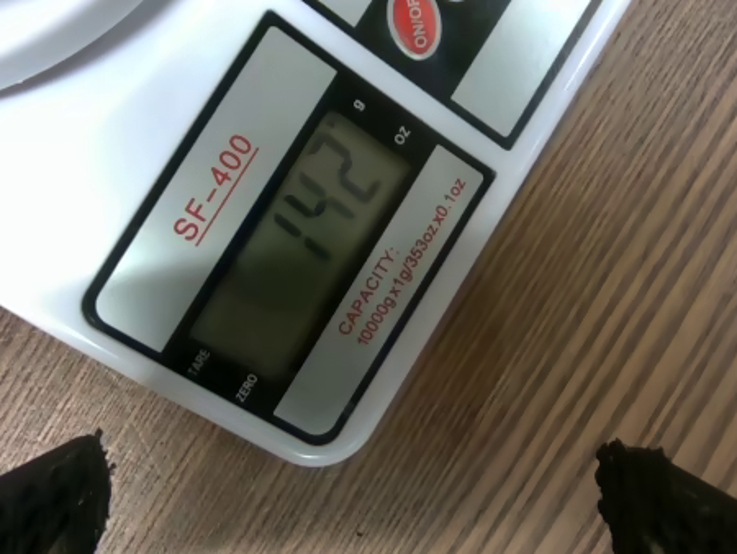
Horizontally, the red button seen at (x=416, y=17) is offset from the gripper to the right.
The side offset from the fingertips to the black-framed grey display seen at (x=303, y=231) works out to 12 mm left.
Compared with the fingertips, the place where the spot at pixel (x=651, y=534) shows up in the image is lower.
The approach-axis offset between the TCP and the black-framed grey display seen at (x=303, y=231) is 27 mm.
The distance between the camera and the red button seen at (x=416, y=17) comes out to 105 mm.
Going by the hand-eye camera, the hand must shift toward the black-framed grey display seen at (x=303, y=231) up.
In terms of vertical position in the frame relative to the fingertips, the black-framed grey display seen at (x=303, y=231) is further up.
